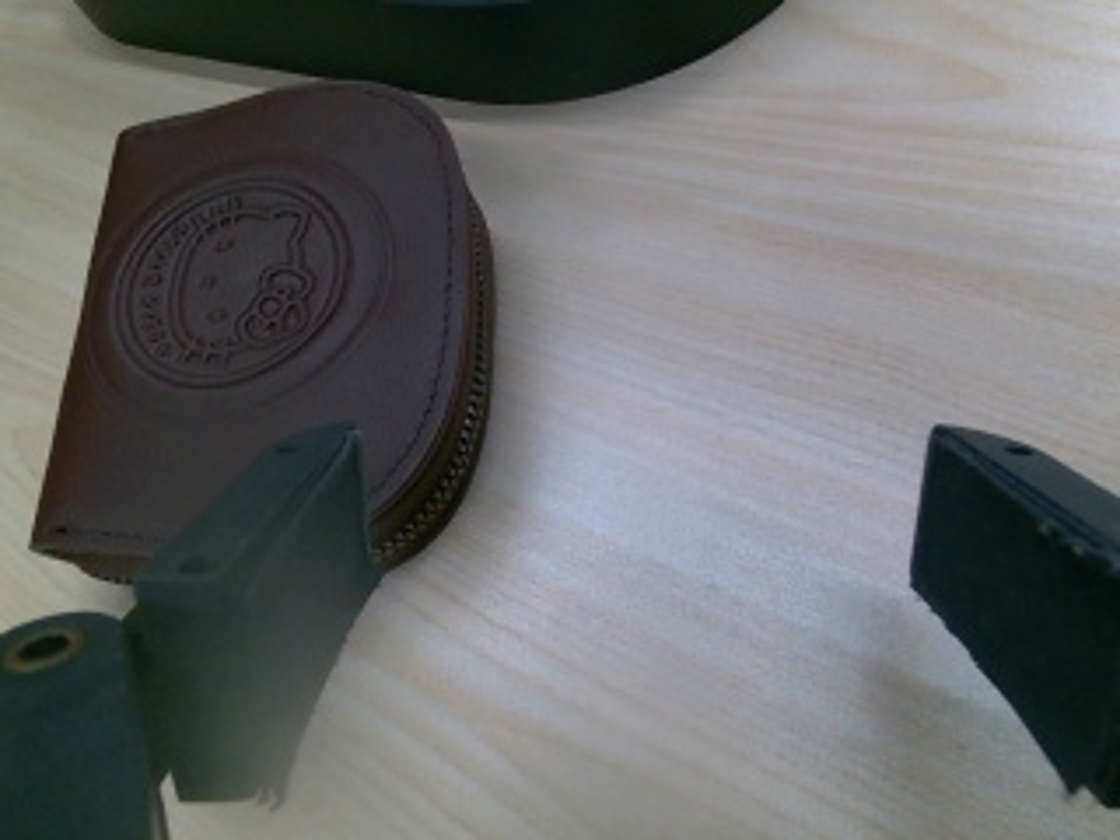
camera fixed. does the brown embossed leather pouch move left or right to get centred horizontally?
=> right
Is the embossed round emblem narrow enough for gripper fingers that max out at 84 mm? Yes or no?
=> yes
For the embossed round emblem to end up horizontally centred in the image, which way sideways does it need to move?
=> right
